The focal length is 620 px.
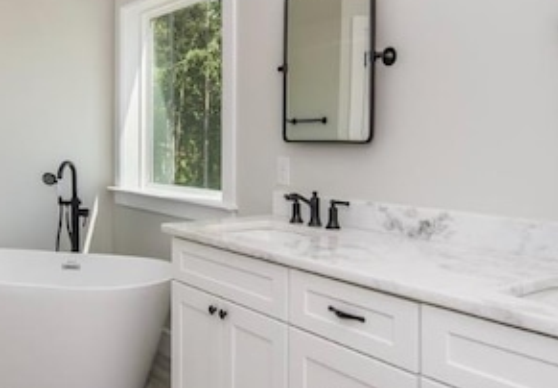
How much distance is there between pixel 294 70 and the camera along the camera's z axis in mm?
2551

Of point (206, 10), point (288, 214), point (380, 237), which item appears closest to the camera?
point (380, 237)

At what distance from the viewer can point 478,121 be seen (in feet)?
6.38

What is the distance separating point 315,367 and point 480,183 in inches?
29.0

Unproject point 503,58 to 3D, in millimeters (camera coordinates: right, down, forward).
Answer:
(650, -403, 1865)

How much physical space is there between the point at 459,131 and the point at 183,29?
6.94ft

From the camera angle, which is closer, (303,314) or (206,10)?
(303,314)

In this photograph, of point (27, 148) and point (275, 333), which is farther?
point (27, 148)

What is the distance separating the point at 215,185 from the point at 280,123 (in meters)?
0.86

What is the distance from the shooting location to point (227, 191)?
2967 mm

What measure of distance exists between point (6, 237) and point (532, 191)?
296cm

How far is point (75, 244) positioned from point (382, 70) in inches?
87.3

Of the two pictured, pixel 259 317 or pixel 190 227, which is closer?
pixel 259 317

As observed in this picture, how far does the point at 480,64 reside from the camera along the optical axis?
1.92 meters

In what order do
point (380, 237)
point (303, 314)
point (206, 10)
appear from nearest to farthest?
point (303, 314)
point (380, 237)
point (206, 10)

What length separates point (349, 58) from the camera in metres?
2.30

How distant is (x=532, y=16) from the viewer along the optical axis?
1.78 m

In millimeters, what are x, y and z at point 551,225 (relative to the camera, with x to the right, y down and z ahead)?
(726, 76, 1794)

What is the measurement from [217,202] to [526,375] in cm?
193

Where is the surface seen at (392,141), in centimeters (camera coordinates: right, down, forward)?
(39, -19, 220)

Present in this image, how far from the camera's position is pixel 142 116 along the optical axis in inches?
155

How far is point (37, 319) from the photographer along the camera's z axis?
9.00 ft

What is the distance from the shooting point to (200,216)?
3183mm
